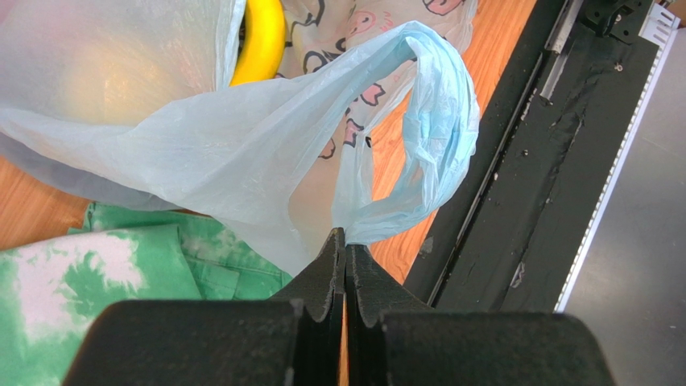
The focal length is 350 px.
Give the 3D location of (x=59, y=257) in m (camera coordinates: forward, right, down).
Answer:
(0.265, -0.223, 0.048)

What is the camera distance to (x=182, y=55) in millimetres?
278

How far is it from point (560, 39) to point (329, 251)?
409mm

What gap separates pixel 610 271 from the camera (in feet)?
1.211

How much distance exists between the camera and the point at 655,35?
39.7 centimetres

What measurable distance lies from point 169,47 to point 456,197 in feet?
0.968

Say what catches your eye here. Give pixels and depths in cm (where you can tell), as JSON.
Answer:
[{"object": "banana", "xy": [262, 40], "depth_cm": 30.0}, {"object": "bag", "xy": [241, 145]}]

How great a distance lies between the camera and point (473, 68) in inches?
14.44

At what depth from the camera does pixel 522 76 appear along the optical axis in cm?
37.8

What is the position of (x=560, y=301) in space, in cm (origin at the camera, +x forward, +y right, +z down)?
(35.8, 22.0, 10.9)

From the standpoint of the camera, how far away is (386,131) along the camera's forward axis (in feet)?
1.121

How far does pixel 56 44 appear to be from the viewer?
26.8 cm

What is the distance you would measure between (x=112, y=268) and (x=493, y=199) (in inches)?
13.75

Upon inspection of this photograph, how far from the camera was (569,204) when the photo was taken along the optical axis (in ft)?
1.201

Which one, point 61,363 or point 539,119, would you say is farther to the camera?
point 539,119

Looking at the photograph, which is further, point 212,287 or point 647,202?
point 647,202

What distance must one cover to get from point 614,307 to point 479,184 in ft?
0.648

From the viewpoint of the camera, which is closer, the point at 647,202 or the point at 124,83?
the point at 124,83
